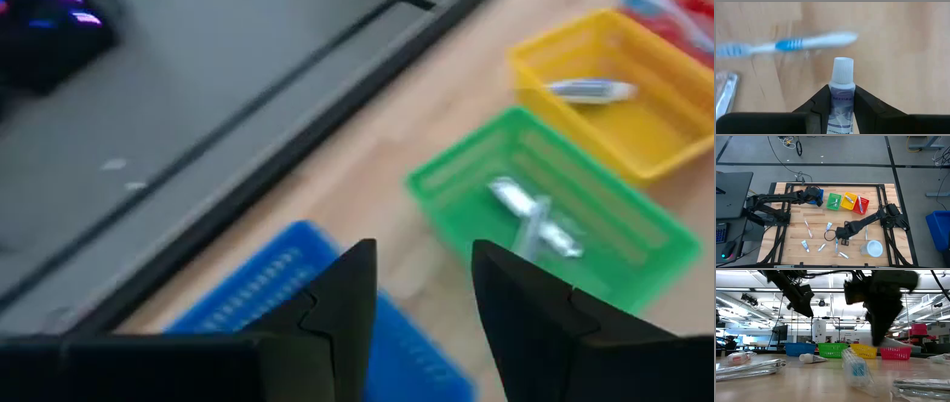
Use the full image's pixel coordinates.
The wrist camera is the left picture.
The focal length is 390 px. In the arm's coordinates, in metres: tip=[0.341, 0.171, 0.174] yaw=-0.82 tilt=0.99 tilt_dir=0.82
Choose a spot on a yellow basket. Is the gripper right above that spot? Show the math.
Yellow basket: at (654, 121)
Spot straight below the gripper: (434, 371)
Offset right in the image: about 0.204 m
Offset up in the image: about 0.201 m
Image right, in the arm's axes = (cos(yaw), sin(yaw)) = (cos(-0.82), sin(-0.82)) = (0.682, -0.731)
Image up, in the arm's axes = (-sin(yaw), cos(yaw)) = (0.731, 0.682)
Move = offset right * image right + offset up * image up = 0.204 * (0.682, -0.731) + 0.201 * (0.731, 0.682) = (0.286, -0.012) m
Goal = tip + move = (0.341, 0.171) + (0.286, -0.012) = (0.627, 0.159) m
Length of the move = sqrt(0.286^2 + (-0.012)^2) = 0.286 m
Lined up (within 0.02 m)? 0.286 >= 0.02, so no
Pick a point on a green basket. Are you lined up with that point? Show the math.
Green basket: at (557, 215)
Spot straight below the gripper: (434, 371)
Offset right in the image: about 0.101 m
Offset up in the image: about 0.115 m
Image right, in the arm's axes = (cos(yaw), sin(yaw)) = (cos(-0.82), sin(-0.82)) = (0.682, -0.731)
Image up, in the arm's axes = (-sin(yaw), cos(yaw)) = (0.731, 0.682)
Move = offset right * image right + offset up * image up = 0.101 * (0.682, -0.731) + 0.115 * (0.731, 0.682) = (0.153, 0.005) m
Goal = tip + move = (0.341, 0.171) + (0.153, 0.005) = (0.494, 0.176) m
Length of the move = sqrt(0.153^2 + 0.005^2) = 0.153 m
Lined up (within 0.02 m)? 0.153 >= 0.02, so no
